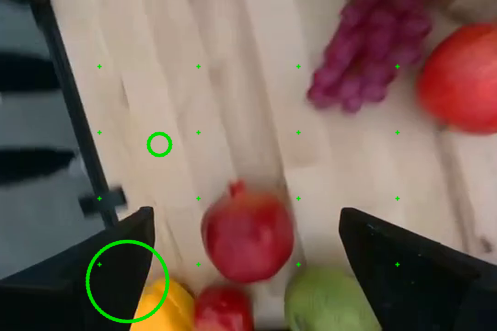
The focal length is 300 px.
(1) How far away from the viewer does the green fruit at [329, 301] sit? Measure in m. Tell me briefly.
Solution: Its depth is about 0.239 meters.
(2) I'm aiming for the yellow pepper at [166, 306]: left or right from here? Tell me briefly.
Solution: That's left.
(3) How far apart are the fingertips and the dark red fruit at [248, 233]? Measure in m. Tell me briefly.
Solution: Approximately 0.124 meters.
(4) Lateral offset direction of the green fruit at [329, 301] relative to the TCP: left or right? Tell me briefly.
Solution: Going by the photo, right.
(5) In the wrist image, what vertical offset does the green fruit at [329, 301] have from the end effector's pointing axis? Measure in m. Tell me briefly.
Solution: Looks like 0.129 meters down.
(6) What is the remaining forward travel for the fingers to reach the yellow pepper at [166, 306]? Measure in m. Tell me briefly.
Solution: That'd be 0.140 meters.
